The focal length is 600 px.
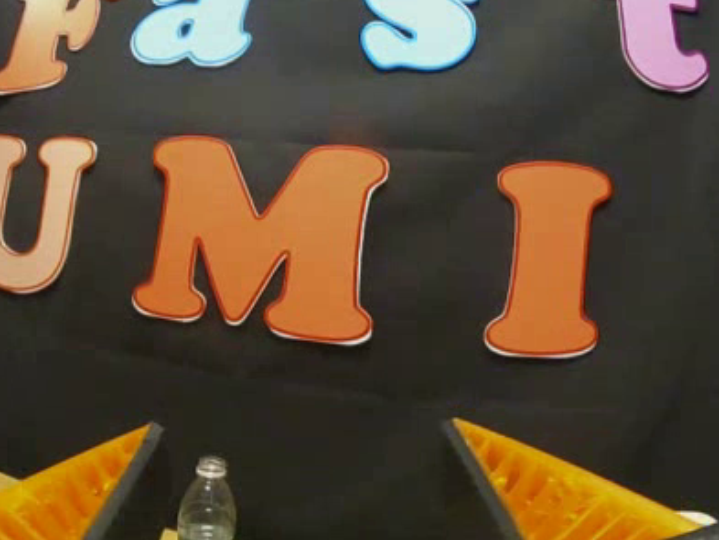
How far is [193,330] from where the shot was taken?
825 millimetres

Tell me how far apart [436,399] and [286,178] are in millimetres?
410

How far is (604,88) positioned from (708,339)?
1.478 ft

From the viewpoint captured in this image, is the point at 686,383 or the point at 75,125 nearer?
the point at 686,383

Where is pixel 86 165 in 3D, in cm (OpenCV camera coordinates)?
(-43.8, -17.9, 85.5)

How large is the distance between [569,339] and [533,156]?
29.4cm

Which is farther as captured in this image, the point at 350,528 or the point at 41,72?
the point at 41,72

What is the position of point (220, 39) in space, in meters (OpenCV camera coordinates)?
(-0.223, -0.419, 0.858)

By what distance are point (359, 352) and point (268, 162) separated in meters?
0.33

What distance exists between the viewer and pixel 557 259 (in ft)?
2.54

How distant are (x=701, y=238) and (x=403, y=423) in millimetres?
517

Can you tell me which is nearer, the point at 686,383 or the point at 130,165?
the point at 686,383

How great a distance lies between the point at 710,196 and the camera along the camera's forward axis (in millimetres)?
753

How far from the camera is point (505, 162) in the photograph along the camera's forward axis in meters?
0.79

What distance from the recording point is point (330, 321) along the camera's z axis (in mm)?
799

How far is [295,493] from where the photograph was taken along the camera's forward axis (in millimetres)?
798

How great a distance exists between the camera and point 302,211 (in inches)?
31.85

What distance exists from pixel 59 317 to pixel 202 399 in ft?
0.91

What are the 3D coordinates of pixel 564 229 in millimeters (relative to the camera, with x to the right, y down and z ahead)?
(285, -54, 777)

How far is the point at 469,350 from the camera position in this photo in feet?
2.57

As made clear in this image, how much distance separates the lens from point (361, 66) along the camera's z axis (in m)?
0.83
